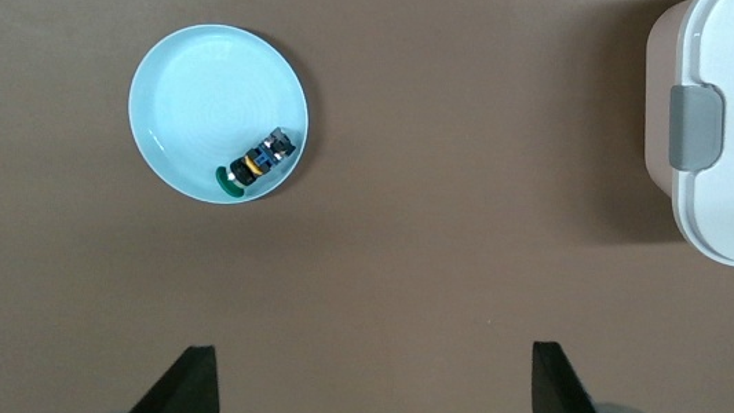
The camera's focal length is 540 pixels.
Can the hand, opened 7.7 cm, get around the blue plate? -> No
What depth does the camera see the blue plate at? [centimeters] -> ~56 cm
